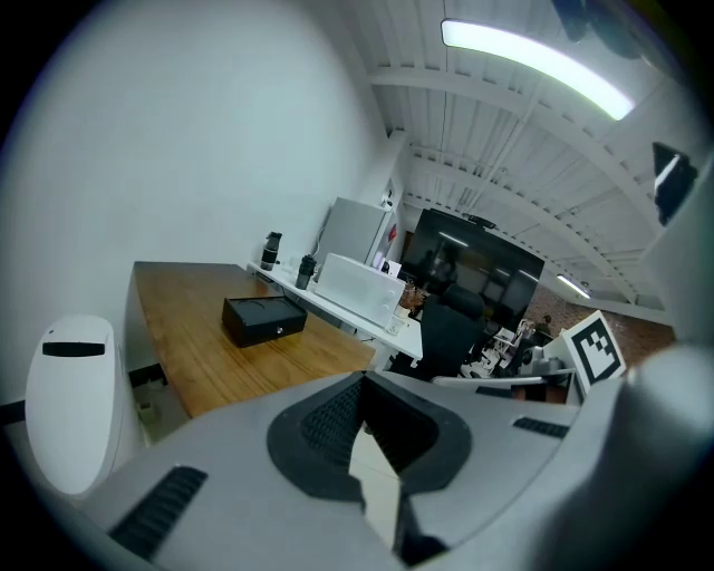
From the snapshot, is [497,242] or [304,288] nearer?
[304,288]

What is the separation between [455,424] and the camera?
0.150 ft

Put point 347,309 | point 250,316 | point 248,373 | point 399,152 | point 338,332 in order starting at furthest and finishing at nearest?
1. point 399,152
2. point 347,309
3. point 338,332
4. point 250,316
5. point 248,373

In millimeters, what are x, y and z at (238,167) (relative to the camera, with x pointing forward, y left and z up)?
(658, 642, 637)

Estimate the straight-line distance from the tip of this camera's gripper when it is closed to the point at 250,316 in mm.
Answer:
443

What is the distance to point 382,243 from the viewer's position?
141.5 cm

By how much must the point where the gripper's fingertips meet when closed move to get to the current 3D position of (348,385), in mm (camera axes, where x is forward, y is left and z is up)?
(-23, 15, -1)

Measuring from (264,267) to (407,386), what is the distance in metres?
1.12

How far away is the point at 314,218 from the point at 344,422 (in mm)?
1562

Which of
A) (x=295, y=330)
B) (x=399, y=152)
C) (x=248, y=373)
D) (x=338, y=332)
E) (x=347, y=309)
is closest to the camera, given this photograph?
(x=248, y=373)

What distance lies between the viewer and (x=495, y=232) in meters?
3.22

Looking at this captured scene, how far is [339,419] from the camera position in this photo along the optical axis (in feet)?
0.24

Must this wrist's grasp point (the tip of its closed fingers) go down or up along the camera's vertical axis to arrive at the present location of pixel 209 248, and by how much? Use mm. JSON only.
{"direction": "up", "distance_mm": 275}

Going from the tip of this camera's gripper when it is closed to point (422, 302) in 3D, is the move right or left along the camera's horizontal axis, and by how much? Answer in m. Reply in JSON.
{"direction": "right", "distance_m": 0.448}

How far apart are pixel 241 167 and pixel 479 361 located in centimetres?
451.5

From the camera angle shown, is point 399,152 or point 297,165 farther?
point 399,152

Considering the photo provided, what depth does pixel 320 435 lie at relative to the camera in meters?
0.06

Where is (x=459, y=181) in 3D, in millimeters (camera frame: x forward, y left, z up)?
(2106, -1505, 1648)

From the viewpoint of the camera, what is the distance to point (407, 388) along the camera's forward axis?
0.08 meters

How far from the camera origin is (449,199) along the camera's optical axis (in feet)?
10.17

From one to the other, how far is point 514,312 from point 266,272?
1.97m

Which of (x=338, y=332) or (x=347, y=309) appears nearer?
(x=338, y=332)

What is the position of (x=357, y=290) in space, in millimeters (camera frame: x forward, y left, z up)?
(870, 15, -9)

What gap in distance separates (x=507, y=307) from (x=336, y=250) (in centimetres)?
158.7

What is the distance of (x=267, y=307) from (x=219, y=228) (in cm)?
64.7

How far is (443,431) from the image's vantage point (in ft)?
0.15

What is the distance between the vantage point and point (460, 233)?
1297mm
